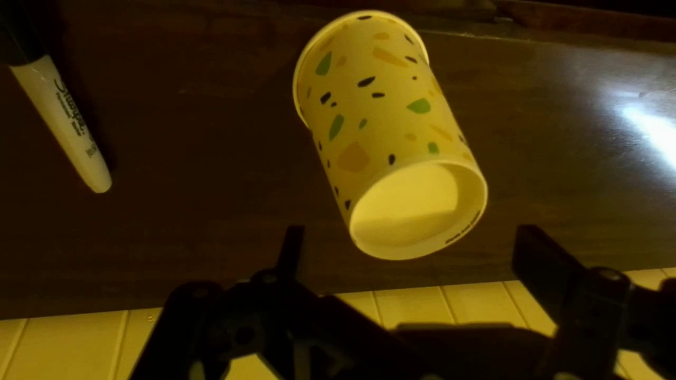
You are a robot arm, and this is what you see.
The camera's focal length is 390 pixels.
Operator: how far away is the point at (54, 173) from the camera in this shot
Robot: 9.5 inches
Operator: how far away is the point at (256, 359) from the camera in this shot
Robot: 14.5 inches
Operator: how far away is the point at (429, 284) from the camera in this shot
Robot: 16.6 inches
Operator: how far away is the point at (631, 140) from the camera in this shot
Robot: 12.5 inches
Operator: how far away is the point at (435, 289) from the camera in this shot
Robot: 17.6 inches
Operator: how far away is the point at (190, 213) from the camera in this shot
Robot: 11.2 inches
